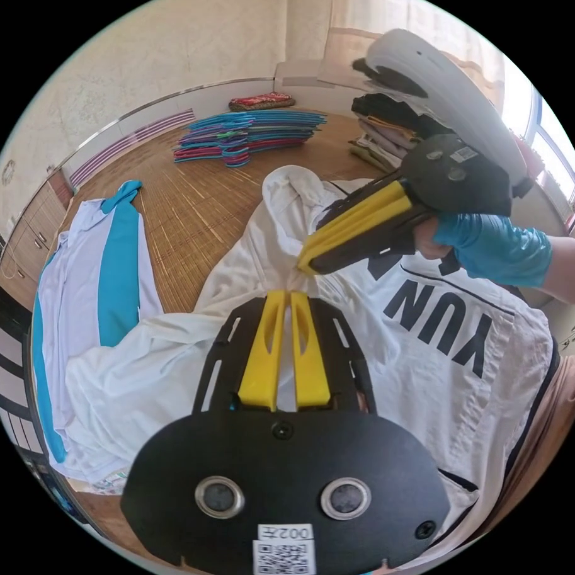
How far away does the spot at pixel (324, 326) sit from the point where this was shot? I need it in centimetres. about 9.0 cm
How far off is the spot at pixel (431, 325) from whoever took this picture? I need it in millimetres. about 168 mm
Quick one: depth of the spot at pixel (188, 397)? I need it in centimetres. about 13.9 cm
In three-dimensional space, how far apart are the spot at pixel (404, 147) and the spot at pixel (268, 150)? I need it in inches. about 15.9 in
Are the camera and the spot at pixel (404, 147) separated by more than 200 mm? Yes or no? yes
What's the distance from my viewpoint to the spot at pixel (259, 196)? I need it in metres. about 0.312 m
